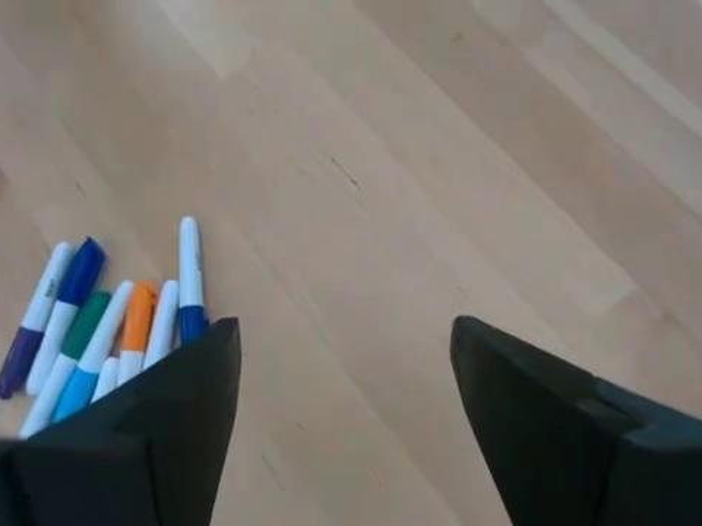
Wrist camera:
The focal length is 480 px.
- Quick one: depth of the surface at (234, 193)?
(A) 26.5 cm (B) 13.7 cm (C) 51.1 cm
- A
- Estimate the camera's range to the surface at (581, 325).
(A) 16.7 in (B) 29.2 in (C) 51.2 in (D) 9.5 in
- D
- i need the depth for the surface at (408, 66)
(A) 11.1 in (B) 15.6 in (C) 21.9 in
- A
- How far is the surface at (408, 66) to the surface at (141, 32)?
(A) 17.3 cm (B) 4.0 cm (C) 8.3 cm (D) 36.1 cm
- A
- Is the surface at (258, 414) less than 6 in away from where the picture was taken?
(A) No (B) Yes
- A
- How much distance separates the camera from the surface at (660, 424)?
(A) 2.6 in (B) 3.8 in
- A
